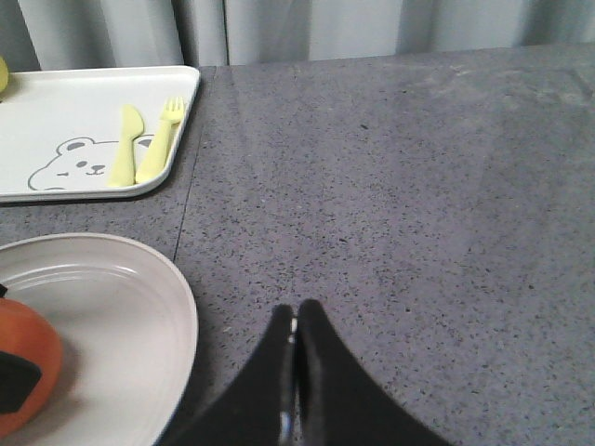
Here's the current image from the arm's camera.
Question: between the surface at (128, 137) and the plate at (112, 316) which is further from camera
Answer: the surface at (128, 137)

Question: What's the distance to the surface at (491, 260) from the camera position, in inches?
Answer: 13 inches

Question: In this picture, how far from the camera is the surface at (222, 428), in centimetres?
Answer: 6 centimetres

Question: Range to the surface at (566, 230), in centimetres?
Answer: 34 centimetres

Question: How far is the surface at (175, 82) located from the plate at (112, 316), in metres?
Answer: 0.36 metres

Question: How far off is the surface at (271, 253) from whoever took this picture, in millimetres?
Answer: 336 millimetres

